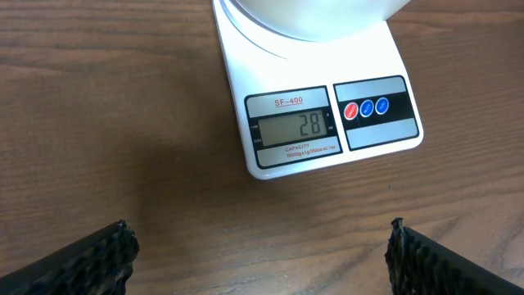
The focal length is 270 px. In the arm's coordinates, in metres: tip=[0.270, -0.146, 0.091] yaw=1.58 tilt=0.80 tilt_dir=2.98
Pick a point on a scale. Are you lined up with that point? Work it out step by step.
Scale: pixel (319, 107)
Where the gripper would land, going straight down: (237, 239)
Error right in the image ≈ 0.058 m
Error up in the image ≈ 0.098 m
Image right, in the arm's axes = (cos(yaw), sin(yaw)) = (cos(1.58), sin(1.58)) = (-0.009, 1.000)
Image up, in the arm's axes = (-sin(yaw), cos(yaw)) = (-1.000, -0.009)
Move = error right * image right + error up * image up = 0.058 * (-0.009, 1.000) + 0.098 * (-1.000, -0.009) = (-0.099, 0.057) m
Goal = tip + move = (0.270, -0.146) + (-0.099, 0.057) = (0.171, -0.089) m
Distance to move = sqrt((-0.099)^2 + 0.057^2) = 0.114 m
Lined up (within 0.02 m)? 0.114 >= 0.02, so no
